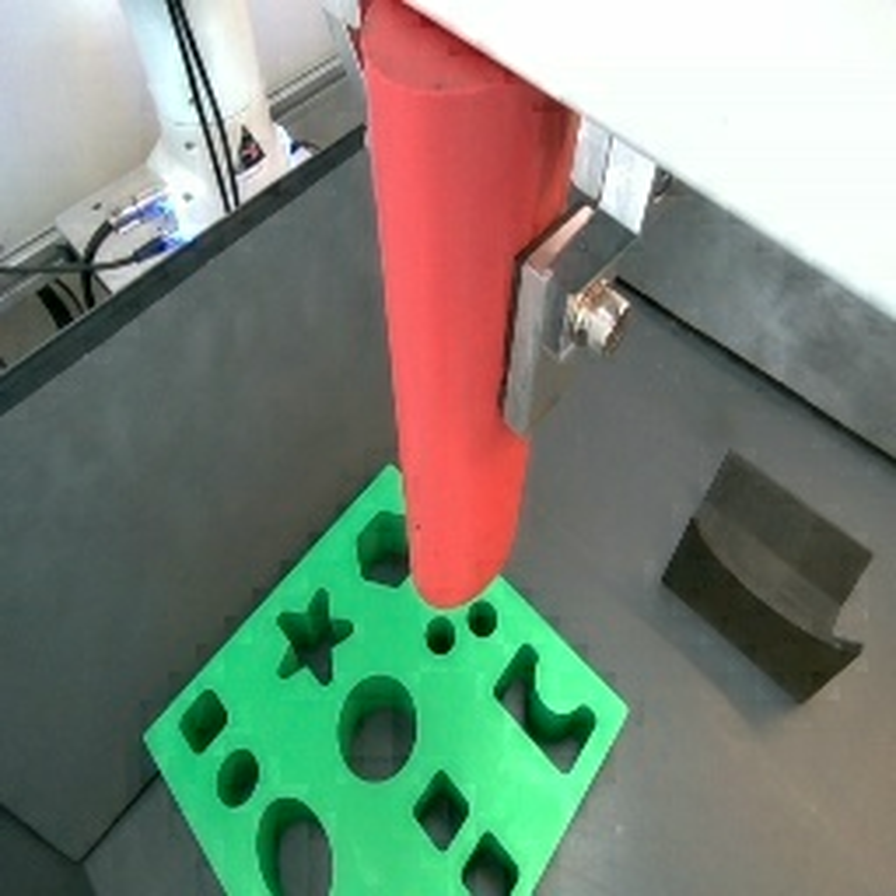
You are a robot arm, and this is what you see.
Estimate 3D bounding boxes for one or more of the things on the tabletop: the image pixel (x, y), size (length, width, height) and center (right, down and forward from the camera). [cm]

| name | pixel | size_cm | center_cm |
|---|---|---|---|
| black curved block | [757, 561] | [11.8, 11.2, 6.5] | [25.7, 6.8, 43.6] |

